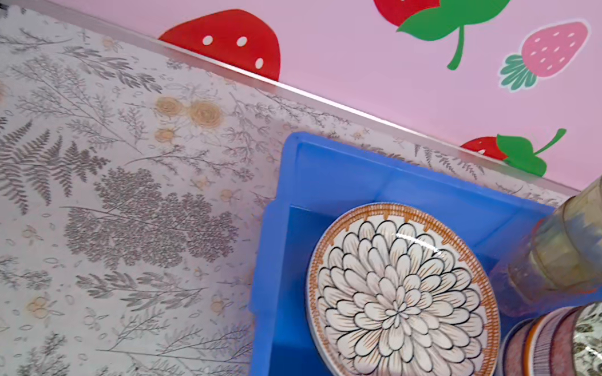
Operator: Which has the larger depth value, pixel (x=275, y=112) or pixel (x=107, y=213)?
Robot: pixel (x=275, y=112)
Operator: need distance pixel (x=583, y=102) to pixel (x=107, y=213)
(in inches)
Robot: 23.4
Operator: Relative to the camera, is pixel (x=583, y=102) nearer than pixel (x=258, y=308)?
Robot: nope
Operator: Compute the depth of pixel (x=431, y=357) in camera coordinates. (in inches)
Robot: 14.3
